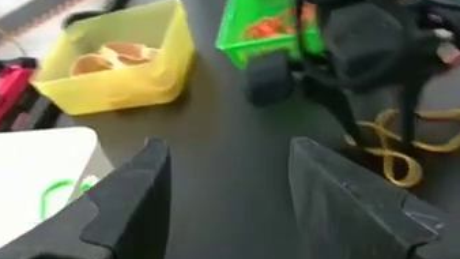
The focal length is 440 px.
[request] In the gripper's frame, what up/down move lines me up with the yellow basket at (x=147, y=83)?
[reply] down: 12.0 cm
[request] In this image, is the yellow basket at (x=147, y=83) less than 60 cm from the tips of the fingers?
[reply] yes
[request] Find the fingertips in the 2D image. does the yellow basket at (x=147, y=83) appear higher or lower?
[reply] higher
